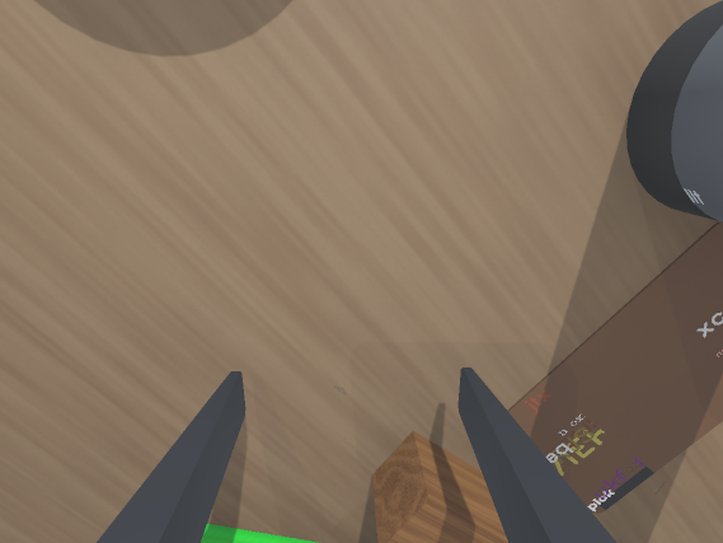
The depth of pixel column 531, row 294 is 12 centimeters.
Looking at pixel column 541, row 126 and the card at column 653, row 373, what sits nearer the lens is pixel column 541, row 126.
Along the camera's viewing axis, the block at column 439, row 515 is 11 centimeters out.
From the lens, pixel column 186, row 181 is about 10 centimeters away.
